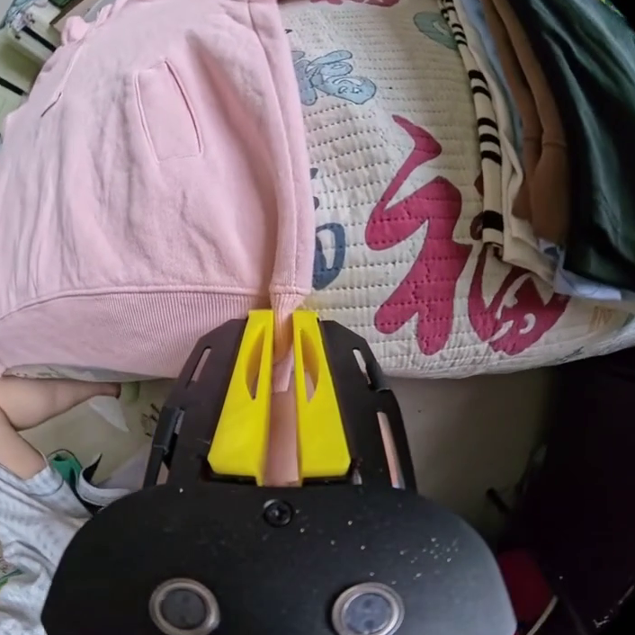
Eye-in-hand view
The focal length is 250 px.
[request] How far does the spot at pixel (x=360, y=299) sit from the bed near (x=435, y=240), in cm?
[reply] 11.5 cm.
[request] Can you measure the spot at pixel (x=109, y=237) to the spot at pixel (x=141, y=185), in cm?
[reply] 8.2 cm.
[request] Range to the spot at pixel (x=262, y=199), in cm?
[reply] 26.9 cm.
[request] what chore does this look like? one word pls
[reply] Folding
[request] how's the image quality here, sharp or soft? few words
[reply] A bit soft, dim at lower right
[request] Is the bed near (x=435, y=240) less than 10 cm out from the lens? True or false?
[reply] False.
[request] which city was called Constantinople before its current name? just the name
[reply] Istanbul
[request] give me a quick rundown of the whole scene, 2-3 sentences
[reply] A black gripper with yellow fingers is at the edge of a pink garment laid on a quilted, patterned surface. More clothes in dark, brown and striped fabric are stacked at the upper right. Part of a person's bent limb and some light patterned fabric show at the lower left.
